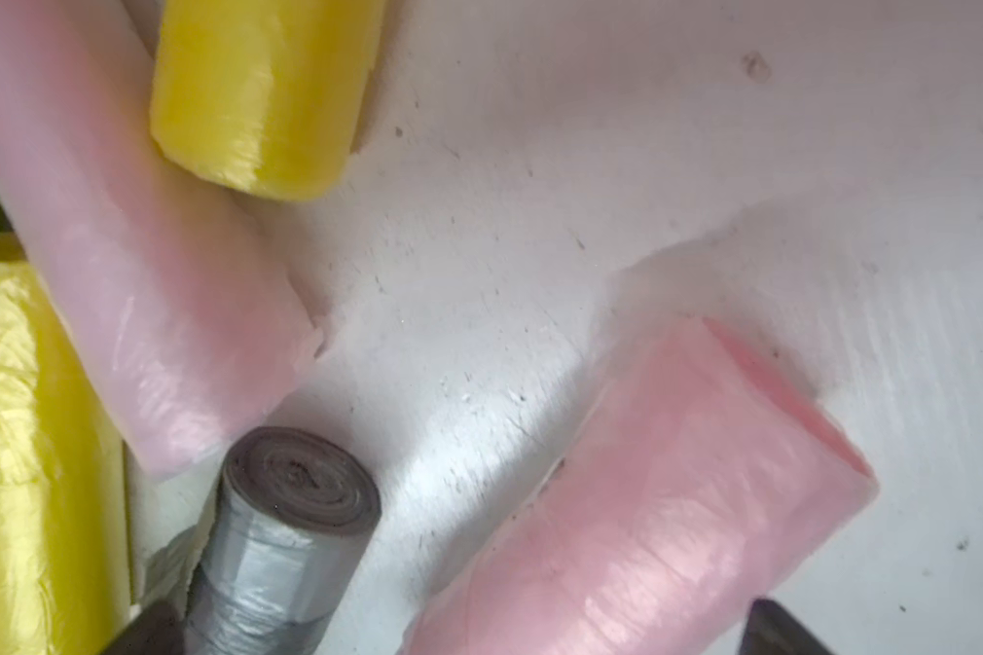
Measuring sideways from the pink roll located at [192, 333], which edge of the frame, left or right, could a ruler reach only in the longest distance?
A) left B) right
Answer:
B
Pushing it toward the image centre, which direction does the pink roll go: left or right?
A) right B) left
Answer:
A
